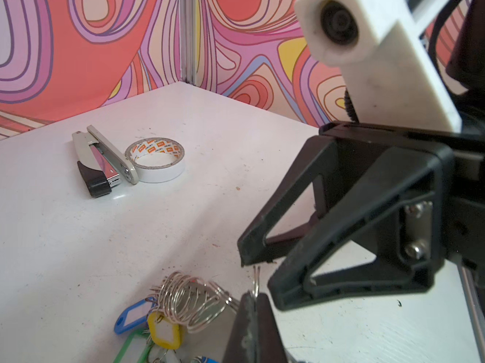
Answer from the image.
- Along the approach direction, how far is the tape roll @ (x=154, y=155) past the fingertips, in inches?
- About 13.5 inches.
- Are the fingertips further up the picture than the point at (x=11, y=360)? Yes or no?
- Yes.
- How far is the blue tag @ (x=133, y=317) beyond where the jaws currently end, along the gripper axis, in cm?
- About 7.9 centimeters.
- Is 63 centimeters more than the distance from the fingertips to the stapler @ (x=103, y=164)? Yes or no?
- Yes.
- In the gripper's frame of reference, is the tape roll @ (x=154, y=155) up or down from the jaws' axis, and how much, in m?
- 0.085 meters down.
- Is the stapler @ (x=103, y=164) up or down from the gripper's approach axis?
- Down.
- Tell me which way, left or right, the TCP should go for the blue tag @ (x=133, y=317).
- Left.
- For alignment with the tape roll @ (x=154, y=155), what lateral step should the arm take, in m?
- 0.170 meters to the left.
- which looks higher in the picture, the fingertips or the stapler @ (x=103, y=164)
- The stapler @ (x=103, y=164).
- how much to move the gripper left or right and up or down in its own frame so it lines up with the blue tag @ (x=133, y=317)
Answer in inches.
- 4.1 inches to the left and 4.6 inches down.
